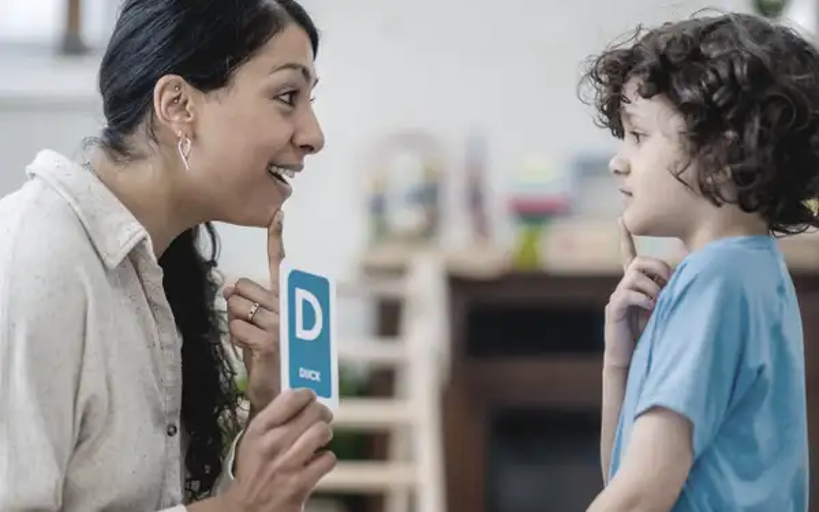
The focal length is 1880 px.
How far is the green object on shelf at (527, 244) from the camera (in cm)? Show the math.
Endpoints: (529, 224), (526, 271)
Physical size ≈ 9.9 cm
Size in the image = √((529 − 526)² + (271 − 224)²) = 47 px
Distance = focal length × physical size ÷ size in the image = 1880 × 9.9 ÷ 47 = 396.0 cm
